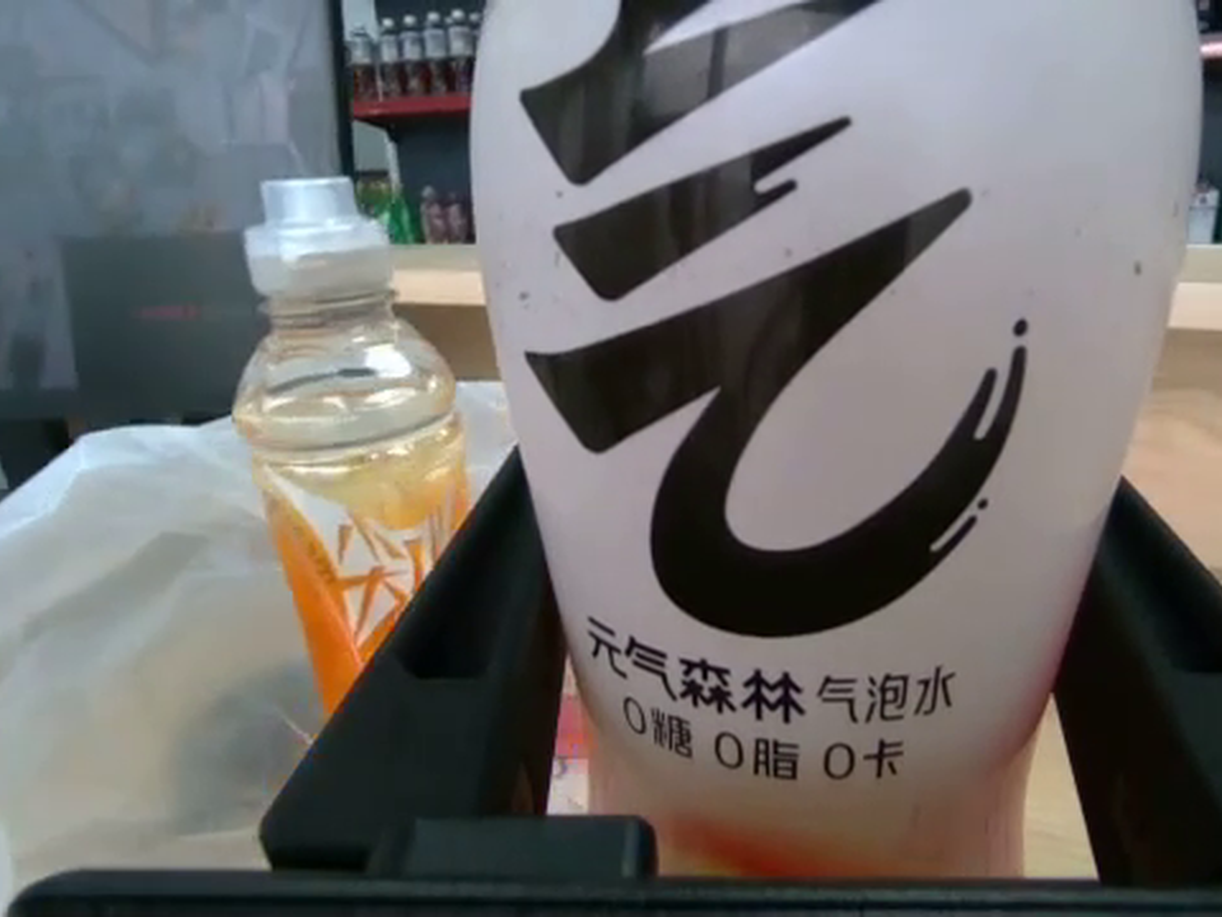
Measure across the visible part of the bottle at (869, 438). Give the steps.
Physical span ≈ 5.7 cm
Endpoints: (520, 438), (1129, 438)
Span in the image = 1129 - 520 = 609 px
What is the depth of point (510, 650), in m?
0.082
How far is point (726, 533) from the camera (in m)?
0.071
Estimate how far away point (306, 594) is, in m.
0.256
